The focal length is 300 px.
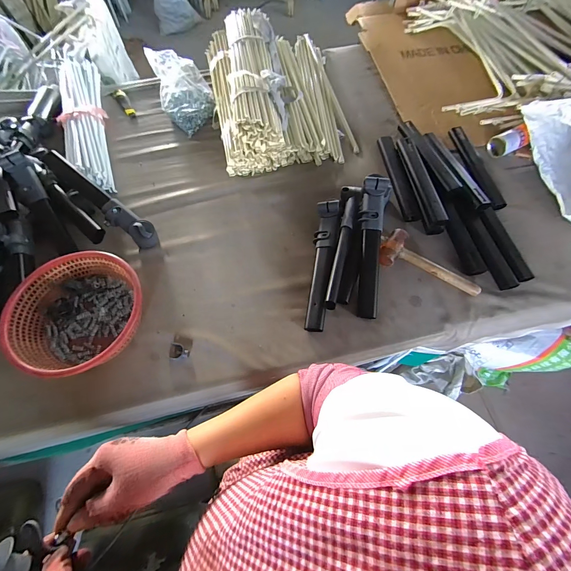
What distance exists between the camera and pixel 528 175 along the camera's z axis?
0.922 metres

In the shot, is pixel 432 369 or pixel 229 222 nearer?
pixel 229 222

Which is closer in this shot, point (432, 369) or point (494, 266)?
point (494, 266)

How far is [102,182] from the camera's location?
0.934m

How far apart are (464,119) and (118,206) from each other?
1145mm

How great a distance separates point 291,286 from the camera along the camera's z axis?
79.1 centimetres

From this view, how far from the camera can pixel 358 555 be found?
157mm

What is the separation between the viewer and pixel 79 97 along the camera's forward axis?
3.554 ft

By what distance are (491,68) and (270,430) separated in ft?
4.657

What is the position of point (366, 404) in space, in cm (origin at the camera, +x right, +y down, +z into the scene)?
(8.1, 11.8, 28.7)

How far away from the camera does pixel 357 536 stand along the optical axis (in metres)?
0.159

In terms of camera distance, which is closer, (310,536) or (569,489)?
(310,536)

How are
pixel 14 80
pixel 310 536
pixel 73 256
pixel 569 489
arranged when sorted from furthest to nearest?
pixel 14 80, pixel 569 489, pixel 73 256, pixel 310 536

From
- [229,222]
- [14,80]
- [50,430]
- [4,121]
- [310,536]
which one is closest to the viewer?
[310,536]

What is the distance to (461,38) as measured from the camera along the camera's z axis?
4.032 feet

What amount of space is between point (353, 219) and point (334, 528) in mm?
738

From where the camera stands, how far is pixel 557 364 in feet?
3.736

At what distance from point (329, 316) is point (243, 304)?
0.736 ft

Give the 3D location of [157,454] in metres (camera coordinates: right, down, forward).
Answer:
(-0.136, 0.182, 0.311)

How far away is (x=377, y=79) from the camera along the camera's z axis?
115.4 cm

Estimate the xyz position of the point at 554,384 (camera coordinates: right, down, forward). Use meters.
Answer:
(1.279, 0.473, 1.374)

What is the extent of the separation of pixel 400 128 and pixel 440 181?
11.16 inches

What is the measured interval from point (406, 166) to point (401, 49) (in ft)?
2.165
